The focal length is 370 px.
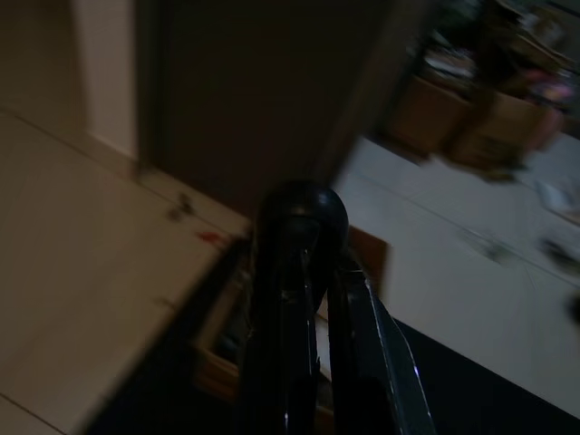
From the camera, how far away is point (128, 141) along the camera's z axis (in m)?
0.926

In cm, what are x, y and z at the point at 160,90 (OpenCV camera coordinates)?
(-31.7, -30.1, 88.1)

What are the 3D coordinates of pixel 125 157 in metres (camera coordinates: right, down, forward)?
(-0.437, -0.154, 0.959)

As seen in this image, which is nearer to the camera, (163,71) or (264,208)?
(264,208)

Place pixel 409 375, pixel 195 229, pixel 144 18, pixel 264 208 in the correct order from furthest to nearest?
pixel 195 229 > pixel 144 18 > pixel 264 208 > pixel 409 375

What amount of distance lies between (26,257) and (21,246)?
33 mm

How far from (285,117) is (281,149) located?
0.079 meters

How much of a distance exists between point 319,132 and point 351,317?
0.747m

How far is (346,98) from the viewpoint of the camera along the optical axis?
737mm

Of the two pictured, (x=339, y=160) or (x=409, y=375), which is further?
(x=339, y=160)

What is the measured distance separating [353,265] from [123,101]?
0.912 meters

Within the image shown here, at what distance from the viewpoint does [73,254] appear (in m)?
0.831

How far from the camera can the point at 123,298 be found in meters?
0.800

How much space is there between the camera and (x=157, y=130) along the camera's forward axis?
96.3cm

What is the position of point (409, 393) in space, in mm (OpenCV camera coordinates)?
(20, 31, 64)

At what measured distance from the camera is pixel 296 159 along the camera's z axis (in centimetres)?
84.9

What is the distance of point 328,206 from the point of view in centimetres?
10.2

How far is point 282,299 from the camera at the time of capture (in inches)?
2.93

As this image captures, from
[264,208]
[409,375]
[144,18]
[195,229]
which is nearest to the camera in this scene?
[409,375]

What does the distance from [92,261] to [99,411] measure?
0.321 m

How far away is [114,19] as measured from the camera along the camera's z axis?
756mm

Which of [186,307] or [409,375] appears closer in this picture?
[409,375]
